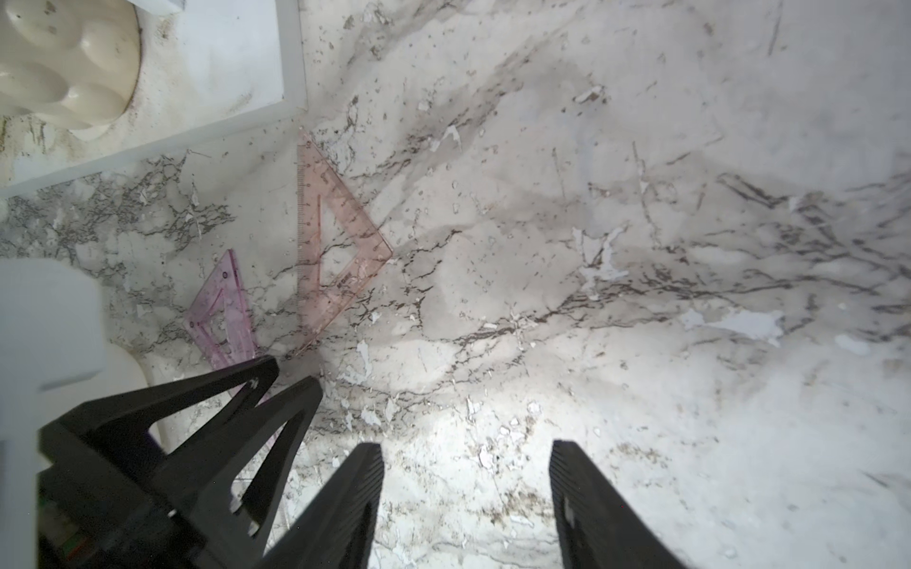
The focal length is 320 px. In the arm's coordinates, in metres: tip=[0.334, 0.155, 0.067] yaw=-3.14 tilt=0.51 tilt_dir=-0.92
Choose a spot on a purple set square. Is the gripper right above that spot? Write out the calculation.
Purple set square: pixel (231, 316)
Where the gripper would land: (501, 387)
Error right in the picture ≈ -0.178 m
Error up in the picture ≈ 0.021 m
Picture right, in the arm's axes = (cos(yaw), sin(yaw)) = (cos(-3.14), sin(-3.14)) = (-1.000, -0.002)
Picture up, in the arm's axes = (-sin(yaw), cos(yaw)) = (0.002, -1.000)
Move = error right · picture right + error up · picture up = -0.178 · (-1.000, -0.002) + 0.021 · (0.002, -1.000) = (0.178, -0.021) m
Target = tip + move = (0.334, 0.155) + (0.178, -0.021) = (0.512, 0.134) m
Distance to move = √(0.178² + (-0.021)²) = 0.179 m
Lined up (within 0.02 m)? 0.179 ≥ 0.02, so no
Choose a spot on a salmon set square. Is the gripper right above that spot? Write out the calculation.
Salmon set square: pixel (307, 236)
Where the gripper would land: (501, 387)
Error right in the picture ≈ -0.112 m
Error up in the picture ≈ 0.068 m
Picture right, in the arm's axes = (cos(yaw), sin(yaw)) = (cos(-3.14), sin(-3.14)) = (-1.000, -0.002)
Picture up, in the arm's axes = (-sin(yaw), cos(yaw)) = (0.002, -1.000)
Move = error right · picture right + error up · picture up = -0.112 · (-1.000, -0.002) + 0.068 · (0.002, -1.000) = (0.112, -0.068) m
Target = tip + move = (0.334, 0.155) + (0.112, -0.068) = (0.446, 0.087) m
Distance to move = √(0.112² + (-0.068)²) = 0.131 m
Lined up (within 0.02 m)? 0.131 ≥ 0.02, so no
